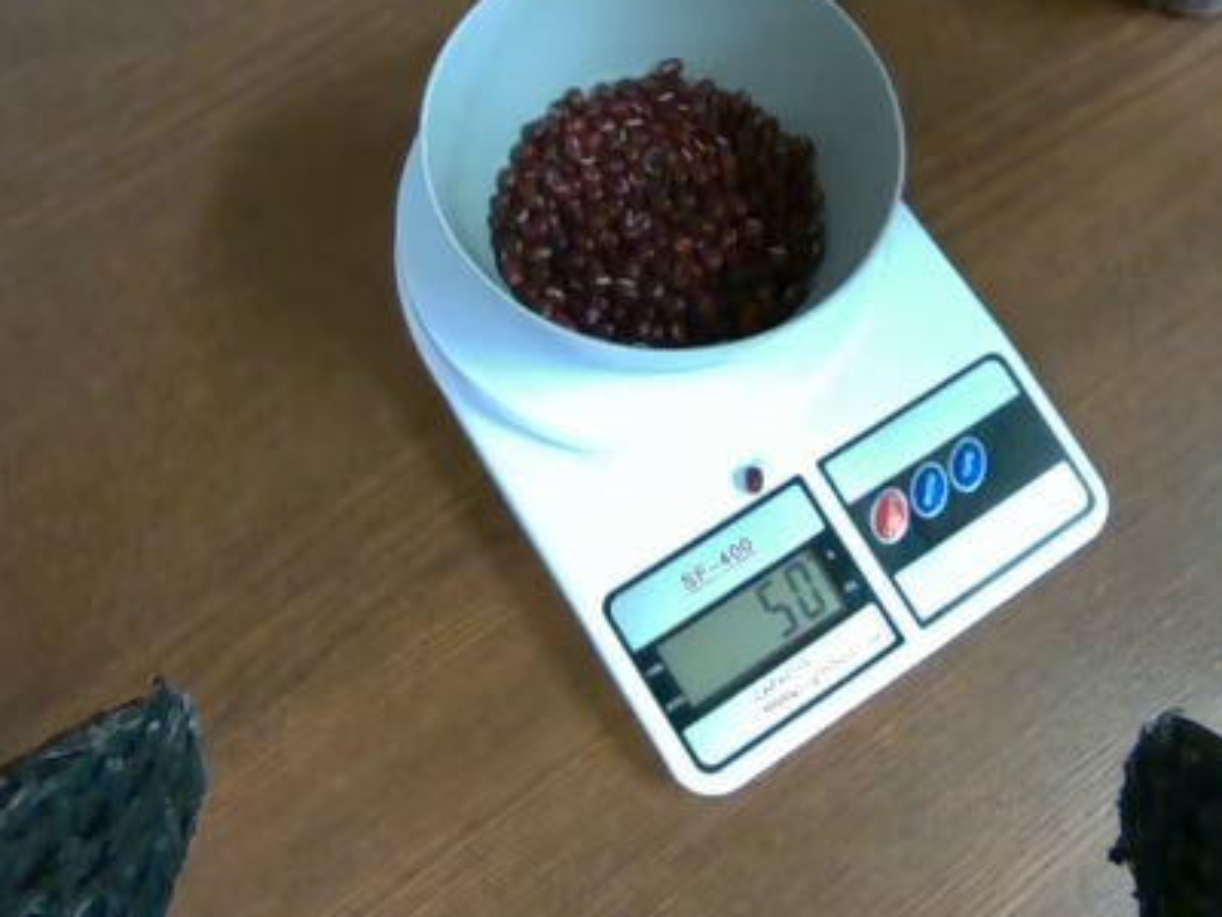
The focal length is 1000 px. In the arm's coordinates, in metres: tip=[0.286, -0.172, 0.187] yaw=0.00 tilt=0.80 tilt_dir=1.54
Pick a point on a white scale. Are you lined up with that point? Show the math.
White scale: pixel (771, 597)
Where the gripper would land, going straight down: (652, 768)
Gap right in the image ≈ 0.032 m
Gap up in the image ≈ 0.045 m
Image right, in the arm's axes = (cos(yaw), sin(yaw)) = (cos(0.00), sin(0.00)) = (1.000, 0.000)
Image up, in the arm's axes = (-sin(yaw), cos(yaw)) = (0.000, 1.000)
Move = gap right · image right + gap up · image up = 0.032 · (1.000, 0.000) + 0.045 · (0.000, 1.000) = (0.032, 0.045) m
Target = tip + move = (0.286, -0.172) + (0.032, 0.045) = (0.318, -0.127) m
Distance to move = √(0.032² + 0.045²) = 0.055 m
Lined up (within 0.02 m)? 0.055 ≥ 0.02, so no
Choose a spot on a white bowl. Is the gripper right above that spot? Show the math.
White bowl: pixel (627, 1)
Where the gripper would land, going straight down: (652, 768)
Gap right in the image ≈ -0.011 m
Gap up in the image ≈ 0.200 m
Image right, in the arm's axes = (cos(yaw), sin(yaw)) = (cos(0.00), sin(0.00)) = (1.000, 0.000)
Image up, in the arm's axes = (-sin(yaw), cos(yaw)) = (0.000, 1.000)
Move = gap right · image right + gap up · image up = -0.011 · (1.000, 0.000) + 0.200 · (0.000, 1.000) = (-0.011, 0.200) m
Target = tip + move = (0.286, -0.172) + (-0.011, 0.200) = (0.275, 0.028) m
Distance to move = √((-0.011)² + 0.200²) = 0.200 m
Lined up (within 0.02 m)? 0.200 ≥ 0.02, so no
